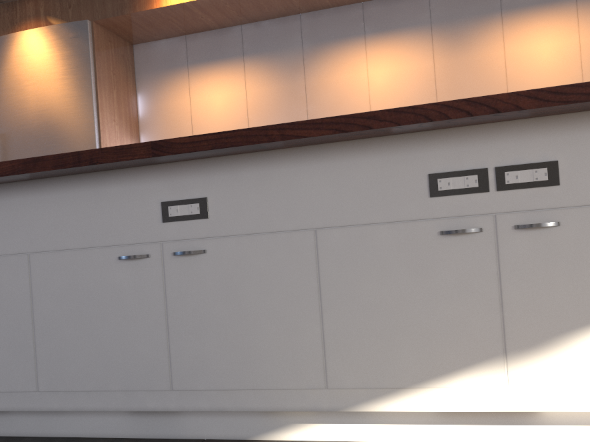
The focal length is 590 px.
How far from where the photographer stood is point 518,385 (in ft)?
5.24

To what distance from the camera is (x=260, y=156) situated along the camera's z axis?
1.84 meters

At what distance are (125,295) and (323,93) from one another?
2965 millimetres

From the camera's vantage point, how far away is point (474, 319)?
164 centimetres

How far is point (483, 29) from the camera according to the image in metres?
4.23

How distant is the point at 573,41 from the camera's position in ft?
13.3

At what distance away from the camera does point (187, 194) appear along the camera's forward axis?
74.9 inches

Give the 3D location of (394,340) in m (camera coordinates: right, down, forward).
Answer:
(0.29, 0.35, 1.70)

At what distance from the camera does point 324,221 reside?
1772 mm

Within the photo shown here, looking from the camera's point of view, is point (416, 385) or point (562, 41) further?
point (562, 41)

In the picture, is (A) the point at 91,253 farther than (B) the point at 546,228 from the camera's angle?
Yes

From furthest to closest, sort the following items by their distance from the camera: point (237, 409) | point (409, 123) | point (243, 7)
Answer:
point (243, 7), point (237, 409), point (409, 123)

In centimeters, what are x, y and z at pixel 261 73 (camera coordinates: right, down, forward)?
(-27, -116, 470)

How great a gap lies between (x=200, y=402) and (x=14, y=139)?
3.51 m

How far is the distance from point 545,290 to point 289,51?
347 cm

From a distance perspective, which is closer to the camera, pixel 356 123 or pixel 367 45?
pixel 356 123

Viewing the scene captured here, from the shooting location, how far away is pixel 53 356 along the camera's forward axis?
2.03 meters

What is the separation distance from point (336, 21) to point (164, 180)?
304cm

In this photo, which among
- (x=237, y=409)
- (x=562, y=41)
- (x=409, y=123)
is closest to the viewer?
(x=409, y=123)

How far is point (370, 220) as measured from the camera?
5.68ft

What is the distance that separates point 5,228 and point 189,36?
3.17 meters

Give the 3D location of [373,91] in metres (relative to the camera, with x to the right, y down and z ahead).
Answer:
(0.58, -0.96, 4.44)

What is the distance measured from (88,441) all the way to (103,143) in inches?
114
